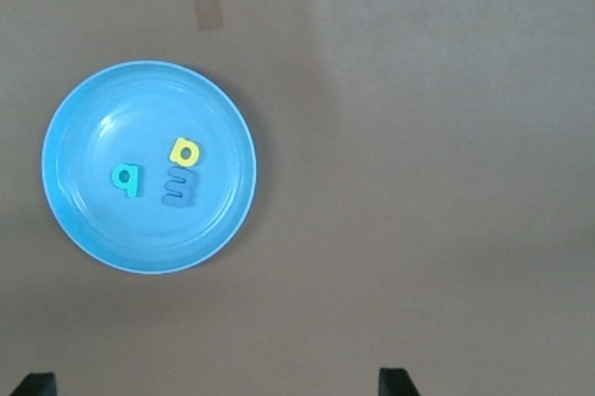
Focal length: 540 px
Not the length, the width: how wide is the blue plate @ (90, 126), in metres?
0.20
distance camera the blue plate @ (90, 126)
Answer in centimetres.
51
